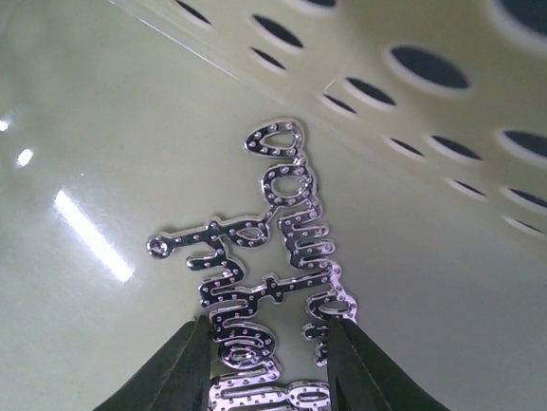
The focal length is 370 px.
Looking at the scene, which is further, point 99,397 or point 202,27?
point 99,397

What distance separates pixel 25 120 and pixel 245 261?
0.201ft

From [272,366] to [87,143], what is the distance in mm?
74

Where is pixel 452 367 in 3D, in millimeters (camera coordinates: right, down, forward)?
(50, 46, 105)

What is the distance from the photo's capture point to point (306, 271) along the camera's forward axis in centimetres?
9.7

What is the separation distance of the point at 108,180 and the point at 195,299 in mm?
37

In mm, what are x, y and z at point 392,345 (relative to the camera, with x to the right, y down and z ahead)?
(33, 39, 103)

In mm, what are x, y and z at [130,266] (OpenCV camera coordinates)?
(-36, 15, 92)

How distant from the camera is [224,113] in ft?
0.28

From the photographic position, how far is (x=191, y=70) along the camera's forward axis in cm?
8.2

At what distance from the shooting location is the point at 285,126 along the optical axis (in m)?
0.09

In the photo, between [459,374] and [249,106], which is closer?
[249,106]

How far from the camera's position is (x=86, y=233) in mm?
88

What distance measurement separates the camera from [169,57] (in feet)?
0.27

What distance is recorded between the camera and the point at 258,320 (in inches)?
3.86

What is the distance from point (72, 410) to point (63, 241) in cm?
5.0

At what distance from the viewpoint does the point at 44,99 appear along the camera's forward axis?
81mm

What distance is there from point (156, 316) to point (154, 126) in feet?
0.16

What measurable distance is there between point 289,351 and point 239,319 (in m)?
0.02

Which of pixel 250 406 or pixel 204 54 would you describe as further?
pixel 250 406

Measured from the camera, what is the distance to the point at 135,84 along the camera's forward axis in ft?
0.27
